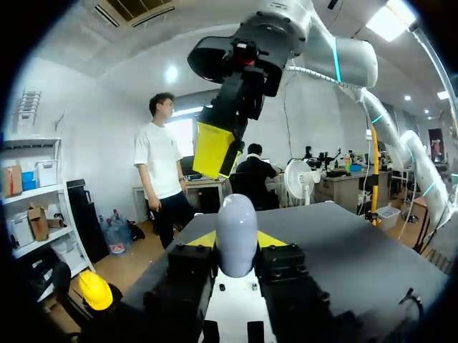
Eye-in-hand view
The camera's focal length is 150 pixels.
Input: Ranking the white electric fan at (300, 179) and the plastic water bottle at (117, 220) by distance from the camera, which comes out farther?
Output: plastic water bottle
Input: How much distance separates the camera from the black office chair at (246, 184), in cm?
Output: 176.8
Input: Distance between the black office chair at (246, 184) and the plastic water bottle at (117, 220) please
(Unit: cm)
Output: 178.4
